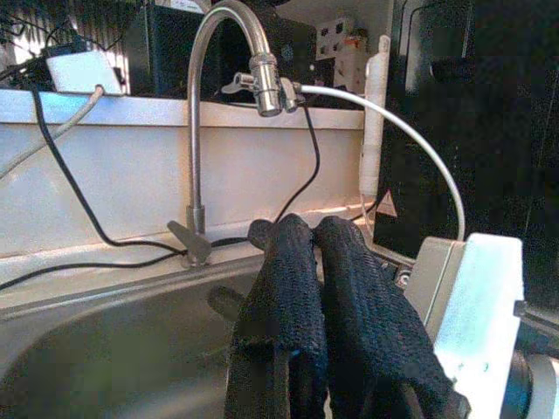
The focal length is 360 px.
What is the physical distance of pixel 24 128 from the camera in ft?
1.309

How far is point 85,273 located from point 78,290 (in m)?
0.039

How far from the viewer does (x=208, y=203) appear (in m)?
0.570

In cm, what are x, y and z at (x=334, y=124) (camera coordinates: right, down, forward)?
(9.6, -16.4, 66.3)

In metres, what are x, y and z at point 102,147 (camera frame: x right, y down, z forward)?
(-0.235, -0.085, 0.460)

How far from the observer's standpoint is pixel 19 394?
0.312m

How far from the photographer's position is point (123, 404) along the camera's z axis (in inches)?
17.08

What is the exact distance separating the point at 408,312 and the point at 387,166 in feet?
1.789

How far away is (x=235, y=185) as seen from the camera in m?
0.589

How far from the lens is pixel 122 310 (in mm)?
425

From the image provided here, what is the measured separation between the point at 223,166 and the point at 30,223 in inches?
10.58

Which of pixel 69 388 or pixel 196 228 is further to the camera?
pixel 196 228

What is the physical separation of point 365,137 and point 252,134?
0.202 m

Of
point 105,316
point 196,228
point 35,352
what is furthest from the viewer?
point 196,228

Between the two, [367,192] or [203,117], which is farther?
[367,192]

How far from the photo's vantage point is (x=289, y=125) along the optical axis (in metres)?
0.596

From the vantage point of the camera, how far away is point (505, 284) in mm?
105

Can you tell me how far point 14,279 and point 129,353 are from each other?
166 mm

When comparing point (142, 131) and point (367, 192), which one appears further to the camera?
point (367, 192)

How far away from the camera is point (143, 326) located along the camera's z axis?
0.443 metres

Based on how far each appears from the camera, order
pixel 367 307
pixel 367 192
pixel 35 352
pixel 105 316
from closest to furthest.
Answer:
pixel 367 307, pixel 35 352, pixel 105 316, pixel 367 192

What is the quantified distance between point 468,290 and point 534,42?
1.409ft

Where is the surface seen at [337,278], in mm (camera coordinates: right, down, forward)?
(11, 14, 72)
